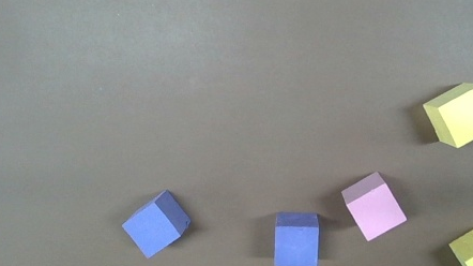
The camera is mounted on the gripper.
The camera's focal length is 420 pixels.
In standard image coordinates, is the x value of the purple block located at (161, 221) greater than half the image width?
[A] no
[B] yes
A
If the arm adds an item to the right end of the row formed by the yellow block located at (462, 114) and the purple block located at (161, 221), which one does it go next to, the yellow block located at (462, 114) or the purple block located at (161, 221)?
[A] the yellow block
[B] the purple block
A
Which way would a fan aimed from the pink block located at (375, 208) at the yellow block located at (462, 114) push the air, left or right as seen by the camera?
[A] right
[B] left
A
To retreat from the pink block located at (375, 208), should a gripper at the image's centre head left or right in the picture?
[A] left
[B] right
A
